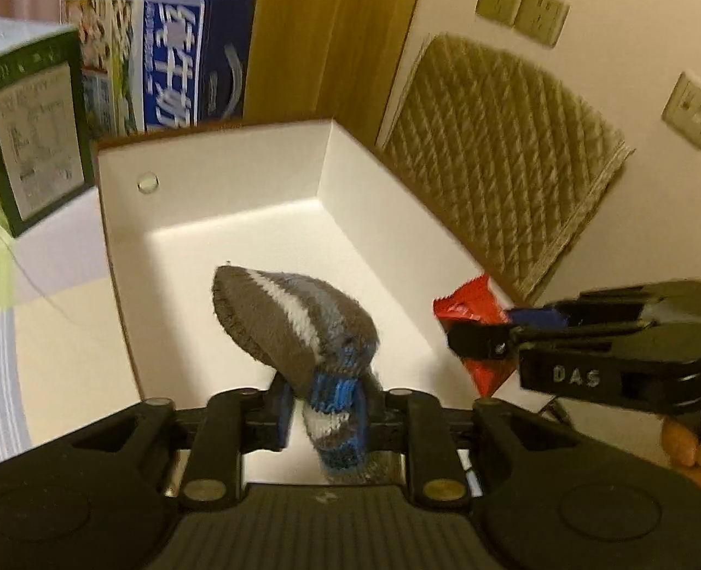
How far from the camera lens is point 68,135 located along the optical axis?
0.334 m

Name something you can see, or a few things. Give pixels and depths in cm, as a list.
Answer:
- sock (300, 329): 10.9 cm
- white-lined box (226, 189): 39.4 cm

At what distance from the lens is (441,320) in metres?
0.228

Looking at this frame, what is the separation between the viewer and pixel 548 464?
64mm

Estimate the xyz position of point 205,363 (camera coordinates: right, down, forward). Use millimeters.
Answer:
(-114, 62, 304)

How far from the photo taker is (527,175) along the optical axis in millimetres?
599

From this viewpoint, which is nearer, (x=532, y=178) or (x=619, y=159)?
(x=619, y=159)

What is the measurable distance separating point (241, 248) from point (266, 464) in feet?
0.729

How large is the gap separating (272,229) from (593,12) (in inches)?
23.47

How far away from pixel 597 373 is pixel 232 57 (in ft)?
1.429

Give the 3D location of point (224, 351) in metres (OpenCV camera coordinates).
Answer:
(-0.101, 0.054, 0.316)

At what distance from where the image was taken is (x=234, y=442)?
75 mm

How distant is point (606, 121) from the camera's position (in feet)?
1.582

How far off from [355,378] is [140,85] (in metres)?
0.453

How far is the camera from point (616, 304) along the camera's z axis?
18.7 centimetres

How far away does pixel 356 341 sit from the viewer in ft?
0.360

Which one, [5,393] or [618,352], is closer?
[618,352]

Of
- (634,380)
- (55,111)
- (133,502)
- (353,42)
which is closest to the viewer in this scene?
(133,502)
